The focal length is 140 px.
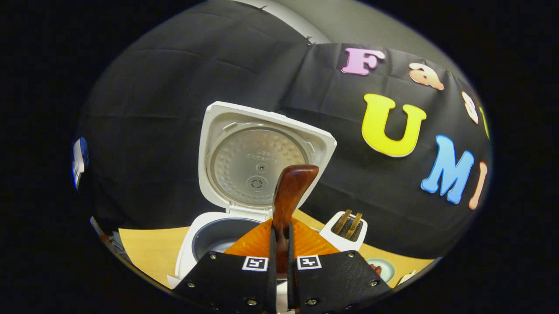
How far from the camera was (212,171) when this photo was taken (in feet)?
0.771

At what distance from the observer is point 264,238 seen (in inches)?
3.87

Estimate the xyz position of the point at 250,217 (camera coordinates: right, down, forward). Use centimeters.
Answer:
(-7.1, 15.6, 29.9)

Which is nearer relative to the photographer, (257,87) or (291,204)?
(291,204)

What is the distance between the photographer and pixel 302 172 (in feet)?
0.316

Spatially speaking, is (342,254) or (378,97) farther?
(378,97)

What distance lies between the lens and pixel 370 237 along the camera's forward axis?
545 mm

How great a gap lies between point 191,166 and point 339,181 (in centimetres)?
91.7

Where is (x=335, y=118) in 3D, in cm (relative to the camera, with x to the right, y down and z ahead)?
(29.0, -24.6, 68.0)

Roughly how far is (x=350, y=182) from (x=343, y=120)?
37.2 cm

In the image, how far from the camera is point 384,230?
0.503 metres

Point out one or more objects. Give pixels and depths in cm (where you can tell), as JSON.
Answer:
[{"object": "pale green plate", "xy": [384, 264]}, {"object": "pot", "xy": [218, 233]}, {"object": "white toaster", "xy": [345, 226], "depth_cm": 30.4}, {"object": "open lid", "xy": [260, 161], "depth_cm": 24.7}]

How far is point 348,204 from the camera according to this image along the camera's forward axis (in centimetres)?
64.9

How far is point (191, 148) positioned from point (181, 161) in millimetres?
117

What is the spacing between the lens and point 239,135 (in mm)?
218

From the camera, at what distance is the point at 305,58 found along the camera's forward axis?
2.566 ft

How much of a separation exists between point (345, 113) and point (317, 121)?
163mm

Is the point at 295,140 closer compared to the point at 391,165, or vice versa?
the point at 295,140
